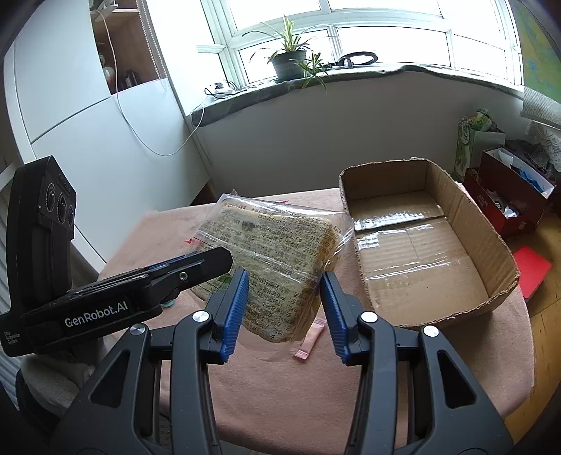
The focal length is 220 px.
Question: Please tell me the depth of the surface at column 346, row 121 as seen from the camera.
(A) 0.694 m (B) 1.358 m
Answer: A

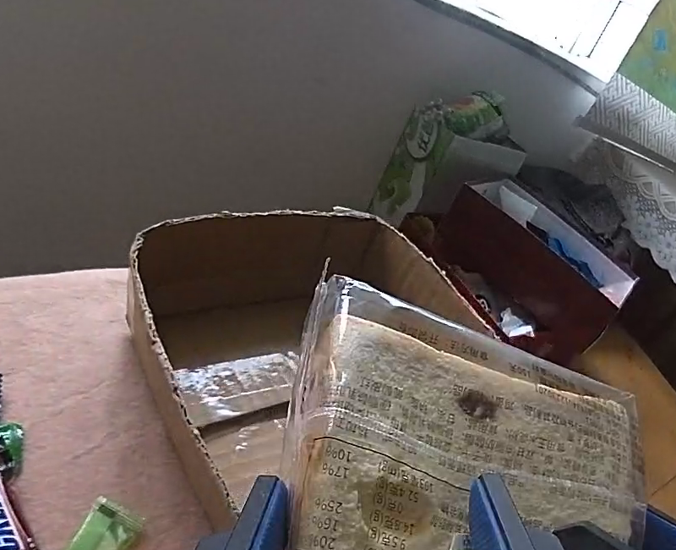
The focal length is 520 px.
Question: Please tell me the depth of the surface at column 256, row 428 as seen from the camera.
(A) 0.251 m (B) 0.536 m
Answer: A

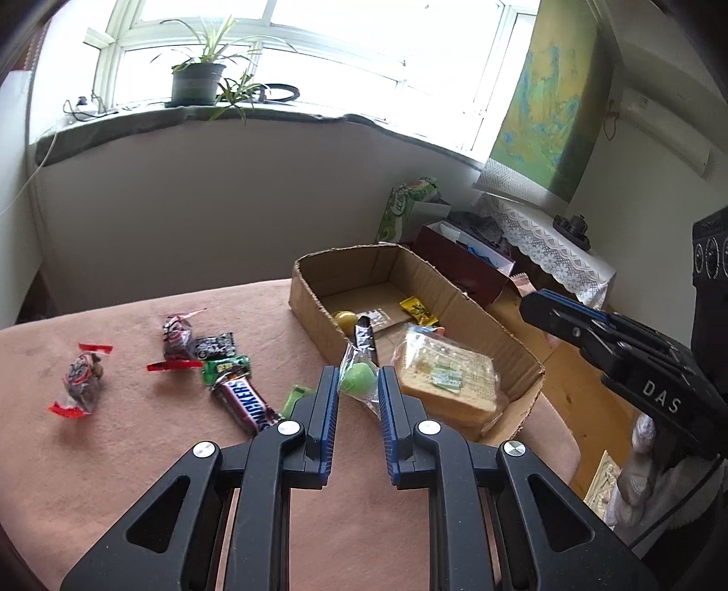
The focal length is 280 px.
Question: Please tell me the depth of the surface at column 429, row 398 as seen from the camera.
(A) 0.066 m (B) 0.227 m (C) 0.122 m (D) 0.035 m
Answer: B

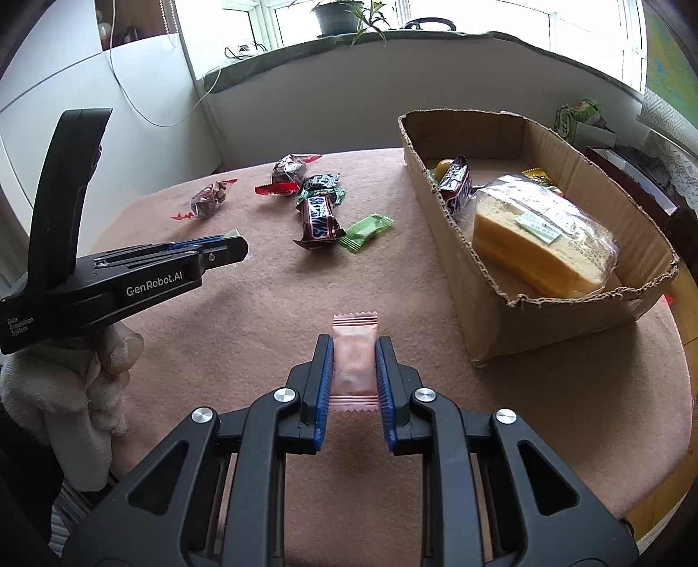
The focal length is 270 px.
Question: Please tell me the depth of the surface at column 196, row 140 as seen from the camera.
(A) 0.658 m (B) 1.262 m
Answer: A

